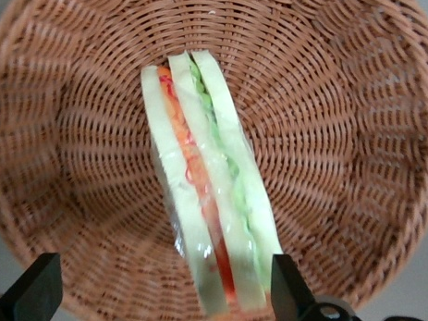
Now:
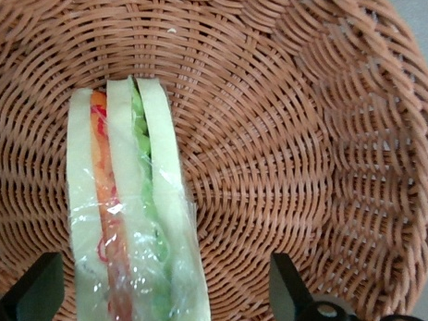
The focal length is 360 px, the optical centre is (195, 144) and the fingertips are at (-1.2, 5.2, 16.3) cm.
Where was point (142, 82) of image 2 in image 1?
[196, 54]
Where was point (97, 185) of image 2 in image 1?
[176, 132]
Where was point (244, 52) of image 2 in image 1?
[271, 21]
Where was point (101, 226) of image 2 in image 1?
[184, 159]
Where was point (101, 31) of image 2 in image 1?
[155, 21]
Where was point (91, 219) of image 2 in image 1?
[176, 156]
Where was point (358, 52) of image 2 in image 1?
[364, 5]
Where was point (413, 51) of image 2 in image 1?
out of view
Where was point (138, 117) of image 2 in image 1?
[197, 80]
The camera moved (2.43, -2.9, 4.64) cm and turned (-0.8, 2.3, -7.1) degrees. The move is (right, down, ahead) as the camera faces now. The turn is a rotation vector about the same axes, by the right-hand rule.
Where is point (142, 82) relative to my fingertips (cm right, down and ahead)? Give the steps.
Same point in image 1: (196, 54)
Lens distortion: small
Without the rotation = (196, 54) rotated by (0.8, -2.3, 7.1) degrees = (193, 49)
Shift in x = 193 − 142 = 51 px
Pixels from centre = 193 − 195 = -2 px
Depth = (focal length × move right − pixels from centre × move ahead) / shift = (360 × 2.43 − (-2) × 4.64) / 51 = (874.8 − (-9.28)) / 51 = 884.08 / 51 = 17.3 cm
Right of the camera = (x − centre x) × depth / focal length = (142 − 195) × 17.3 / 360 = -2.5 cm
Down from the camera = (y − centre y) × depth / focal length = (82 − 144) × 17.3 / 360 = -3.0 cm
From the fingertips = (right, down, depth) − fingertips = (-2.5, -3.0, 17.3) − (-1.2, 5.2, 16.3) = (-1.3, -8.2, 1.0) cm
Between the fingers? no
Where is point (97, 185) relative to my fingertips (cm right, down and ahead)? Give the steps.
Same point in image 1: (176, 132)
Lens distortion: small
Without the rotation = (176, 132) rotated by (0.8, -2.3, 7.1) degrees = (163, 124)
Shift in x = 163 − 97 = 66 px
Pixels from centre = 163 − 195 = -32 px
Depth = (focal length × move right − pixels from centre × move ahead) / shift = (360 × 2.43 − (-32) × 4.64) / 66 = (874.8 − (-148.48)) / 66 = 1023.28 / 66 = 15.5 cm
Right of the camera = (x − centre x) × depth / focal length = (97 − 195) × 15.5 / 360 = -4.2 cm
Down from the camera = (y − centre y) × depth / focal length = (185 − 144) × 15.5 / 360 = 1.8 cm
From the fingertips = (right, down, depth) − fingertips = (-4.2, 1.8, 15.5) − (-1.2, 5.2, 16.3) = (-3.0, -3.4, -0.8) cm
Between the fingers? no
